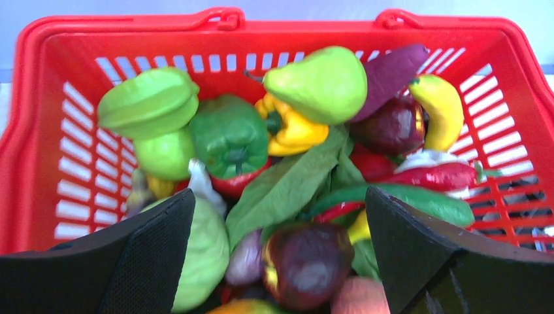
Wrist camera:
### Say whether the arm needs to shift left or right to align with the red lattice plastic basket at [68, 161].
left

### If you want to line up with the red chili at [345, 207], is it a left or a right move?
right

### Along the tool's pointing axis, how far past the tip is the red lattice plastic basket? I need it in centimetres. Leave out the unit.
5.4

